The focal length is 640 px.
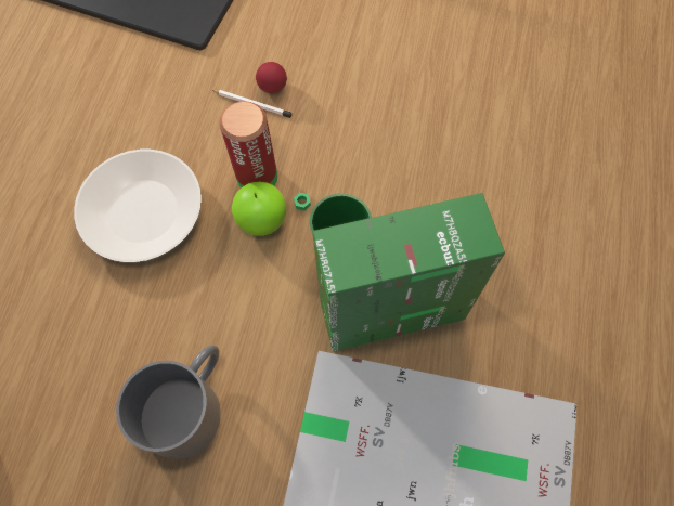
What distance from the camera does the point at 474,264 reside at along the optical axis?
0.576 meters

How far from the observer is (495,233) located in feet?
1.882

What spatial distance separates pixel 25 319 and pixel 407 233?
0.483m

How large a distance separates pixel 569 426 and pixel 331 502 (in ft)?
0.902

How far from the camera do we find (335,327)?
653mm

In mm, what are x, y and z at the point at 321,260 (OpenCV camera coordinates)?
(-14, 7, 565)

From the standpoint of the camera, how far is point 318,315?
76.0 centimetres

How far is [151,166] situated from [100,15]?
0.893 feet

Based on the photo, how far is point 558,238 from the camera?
795mm

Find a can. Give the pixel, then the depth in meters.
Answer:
[248,143], 0.708 meters

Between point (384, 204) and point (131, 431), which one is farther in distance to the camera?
point (384, 204)

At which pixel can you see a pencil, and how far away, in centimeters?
[263,105], 86.7 centimeters

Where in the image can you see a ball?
(271,77)

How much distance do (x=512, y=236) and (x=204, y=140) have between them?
420 mm

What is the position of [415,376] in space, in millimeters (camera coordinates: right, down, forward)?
(90, 141, 731)

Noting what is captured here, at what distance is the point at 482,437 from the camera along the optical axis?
704mm

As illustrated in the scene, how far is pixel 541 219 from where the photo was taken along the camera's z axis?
0.806 meters

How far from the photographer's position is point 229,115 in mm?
711

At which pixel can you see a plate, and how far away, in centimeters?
(137, 205), 81.5 centimeters

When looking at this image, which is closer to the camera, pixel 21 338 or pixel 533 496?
pixel 533 496

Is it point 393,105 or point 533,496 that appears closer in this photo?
point 533,496
